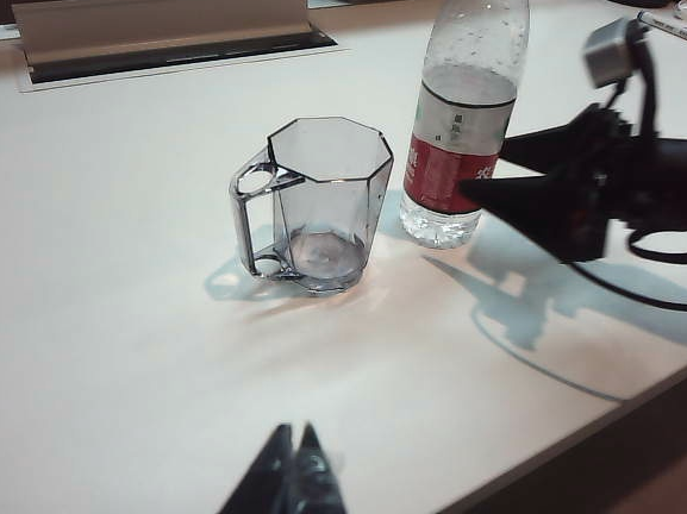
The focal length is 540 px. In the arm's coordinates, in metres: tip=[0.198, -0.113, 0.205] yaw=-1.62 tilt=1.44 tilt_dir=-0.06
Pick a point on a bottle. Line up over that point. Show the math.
Bottle: at (479, 37)
Spot straight below the gripper: below the picture
Offset right in the picture ≈ 0.091 m
Offset up in the picture ≈ 0.302 m
Picture right, in the arm's axes = (cos(yaw), sin(yaw)) = (cos(-1.62), sin(-1.62)) = (-0.049, -0.999)
Picture up, in the arm's axes = (-sin(yaw), cos(yaw)) = (0.999, -0.049)
Move = offset right * picture right + offset up * picture up = 0.091 * (-0.049, -0.999) + 0.302 * (0.999, -0.049) = (0.297, -0.106) m
New position = tip + move = (0.198, -0.113) + (0.297, -0.106) = (0.495, -0.219) m
Distance to move = sqrt(0.297^2 + (-0.106)^2) = 0.315 m
Lined up already (within 0.02 m)? 0.315 >= 0.02, so no
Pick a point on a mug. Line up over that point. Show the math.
Mug: at (326, 165)
Spot straight below the gripper: below the picture
Offset right in the picture ≈ -0.004 m
Offset up in the picture ≈ 0.276 m
Picture right, in the arm's axes = (cos(yaw), sin(yaw)) = (cos(-1.62), sin(-1.62)) = (-0.049, -0.999)
Picture up, in the arm's axes = (-sin(yaw), cos(yaw)) = (0.999, -0.049)
Move = offset right * picture right + offset up * picture up = -0.004 * (-0.049, -0.999) + 0.276 * (0.999, -0.049) = (0.276, -0.010) m
New position = tip + move = (0.198, -0.113) + (0.276, -0.010) = (0.474, -0.123) m
Distance to move = sqrt(0.276^2 + (-0.010)^2) = 0.276 m
Lined up already (within 0.02 m)? 0.276 >= 0.02, so no
